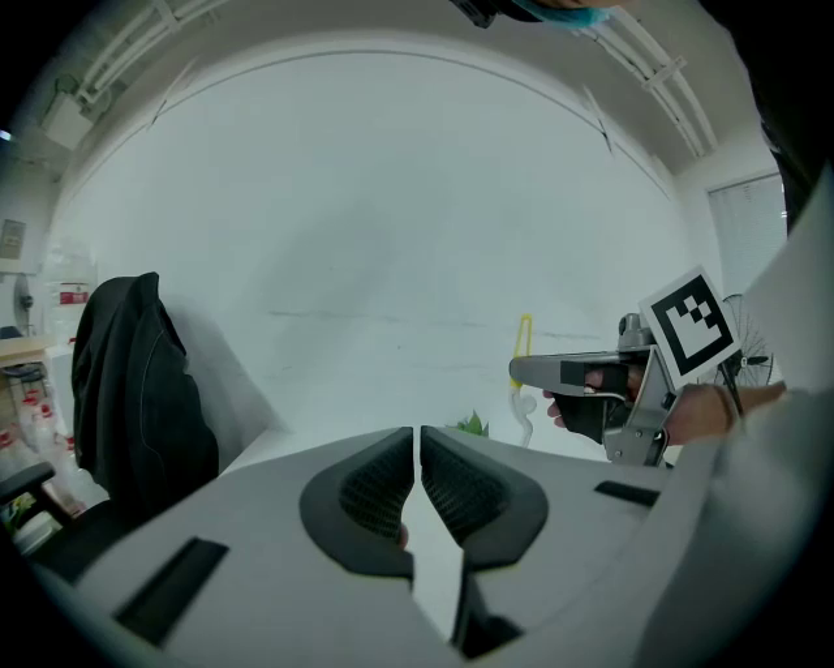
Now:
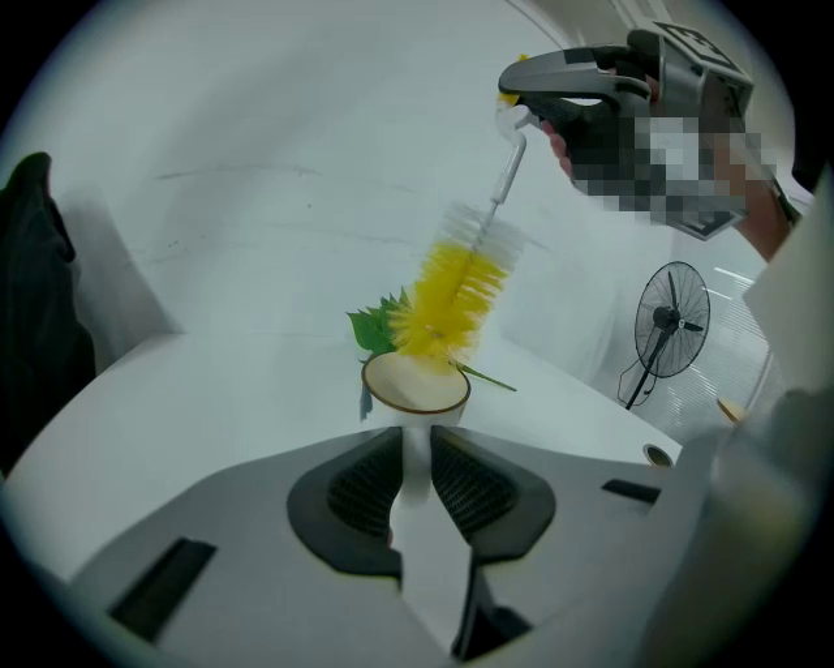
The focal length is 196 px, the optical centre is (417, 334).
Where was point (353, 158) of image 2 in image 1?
[429, 305]
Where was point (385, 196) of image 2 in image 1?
[456, 333]
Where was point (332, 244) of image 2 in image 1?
[418, 375]
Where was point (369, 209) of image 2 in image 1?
[445, 345]
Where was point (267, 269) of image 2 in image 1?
[368, 394]
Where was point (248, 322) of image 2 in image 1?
[350, 430]
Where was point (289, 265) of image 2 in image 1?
[385, 392]
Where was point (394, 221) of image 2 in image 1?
[464, 352]
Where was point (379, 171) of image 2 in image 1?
[450, 313]
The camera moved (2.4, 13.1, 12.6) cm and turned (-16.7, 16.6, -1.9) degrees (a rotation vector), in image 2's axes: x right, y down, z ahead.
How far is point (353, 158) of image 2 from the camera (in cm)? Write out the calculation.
In image 1: (429, 305)
Lens distortion: too large to triangulate
Depth ≈ 28.4 cm
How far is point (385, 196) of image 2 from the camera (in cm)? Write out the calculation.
In image 1: (456, 333)
Lens distortion: too large to triangulate
Depth ≈ 33.6 cm
